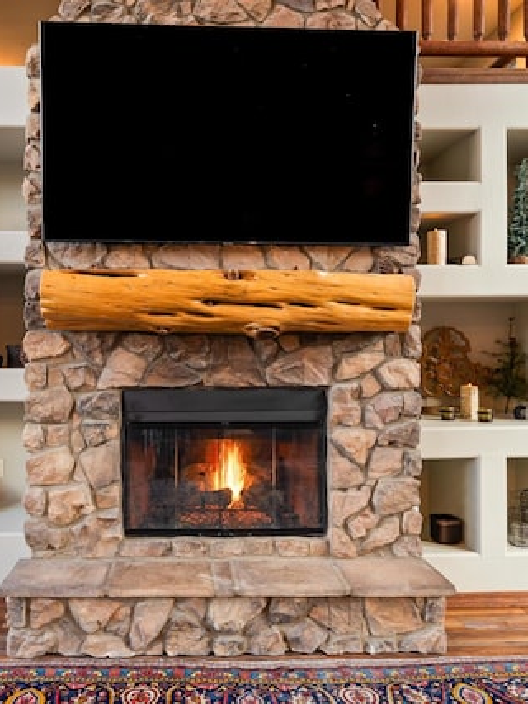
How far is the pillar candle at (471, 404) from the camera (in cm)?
366.6
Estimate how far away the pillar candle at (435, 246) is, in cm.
352.9
